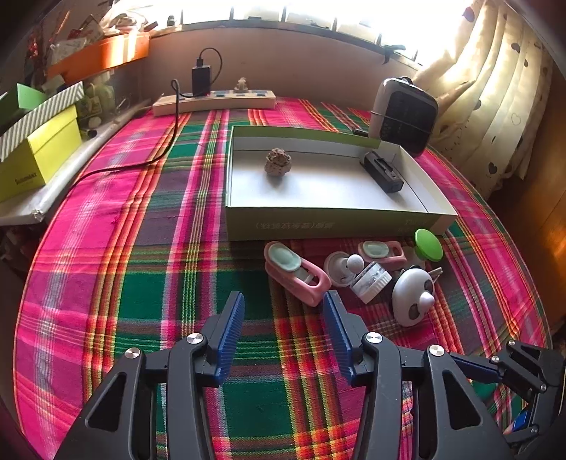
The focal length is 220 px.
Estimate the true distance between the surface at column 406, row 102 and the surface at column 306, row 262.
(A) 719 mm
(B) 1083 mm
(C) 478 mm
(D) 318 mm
D
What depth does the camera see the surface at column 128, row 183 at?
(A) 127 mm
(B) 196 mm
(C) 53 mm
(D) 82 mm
B
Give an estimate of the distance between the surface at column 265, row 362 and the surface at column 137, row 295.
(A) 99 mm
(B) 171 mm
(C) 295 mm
A
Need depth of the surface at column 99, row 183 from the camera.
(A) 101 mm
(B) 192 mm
B
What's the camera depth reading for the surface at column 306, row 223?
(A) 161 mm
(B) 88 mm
A
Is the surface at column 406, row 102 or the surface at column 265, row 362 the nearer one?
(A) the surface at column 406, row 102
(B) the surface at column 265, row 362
B
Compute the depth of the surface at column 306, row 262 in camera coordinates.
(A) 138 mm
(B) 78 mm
A
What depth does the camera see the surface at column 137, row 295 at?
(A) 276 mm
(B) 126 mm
B
